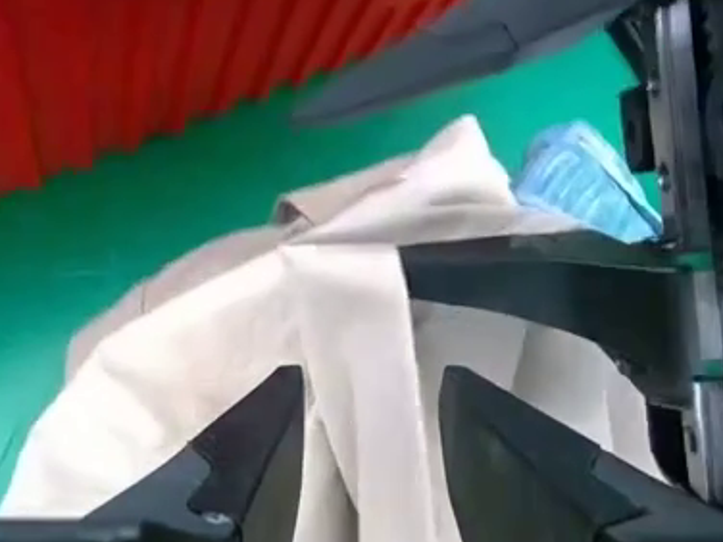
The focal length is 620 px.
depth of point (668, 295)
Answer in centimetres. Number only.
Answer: 13
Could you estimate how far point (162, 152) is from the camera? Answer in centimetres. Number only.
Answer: 39
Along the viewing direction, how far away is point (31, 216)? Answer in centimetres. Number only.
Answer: 34
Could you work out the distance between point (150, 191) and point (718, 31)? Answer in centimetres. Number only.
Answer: 32
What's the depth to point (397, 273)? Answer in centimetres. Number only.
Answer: 15
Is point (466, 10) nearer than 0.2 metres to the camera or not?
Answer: yes
